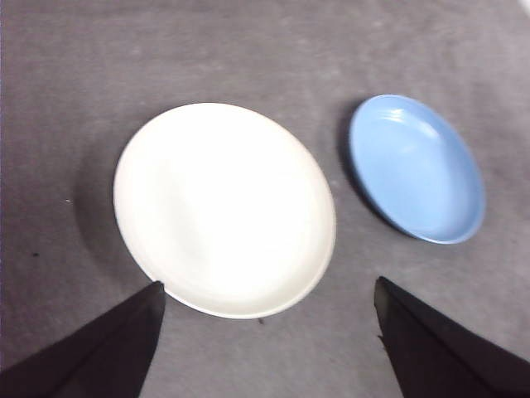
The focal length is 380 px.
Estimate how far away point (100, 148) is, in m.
0.33
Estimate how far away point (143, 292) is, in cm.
11.1
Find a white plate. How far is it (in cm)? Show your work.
Pixel: (224, 206)
Edges: (136, 132), (313, 287)
Size in the image = √((313 − 136)² + (287 − 132)²) = 235 px
Actual size ≈ 20.3 cm
Depth = focal length × actual size / size in the image = 380 × 20.3 / 235 = 32.8 cm
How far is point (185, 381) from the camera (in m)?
0.28
